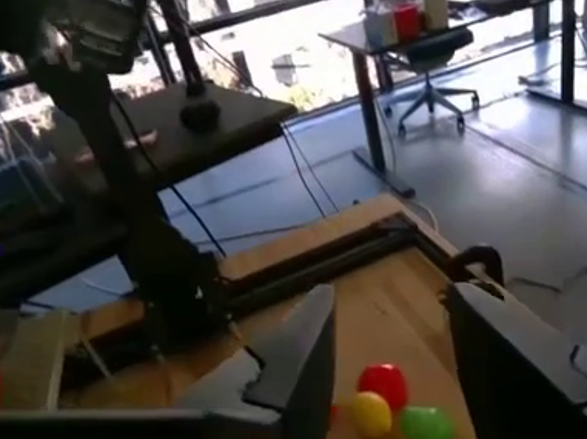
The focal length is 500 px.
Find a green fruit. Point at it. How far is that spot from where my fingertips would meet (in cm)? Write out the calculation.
Where the fingertips would meet: at (401, 300), depth ≈ 10.9 cm
Green fruit: at (427, 425), depth ≈ 50.7 cm
Forward = object depth − fingertip depth = 50.7 − 10.9 = 39.8 cm
Right of the fingertips ≈ 6.5 cm
Down from the fingertips ≈ 19.6 cm
Distance = √(forward² + right² + down²) = √(39.8² + 6.5² + 19.6²) = 44.8 cm
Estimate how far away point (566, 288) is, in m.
1.841
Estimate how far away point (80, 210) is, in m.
1.004
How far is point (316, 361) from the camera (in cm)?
7.6
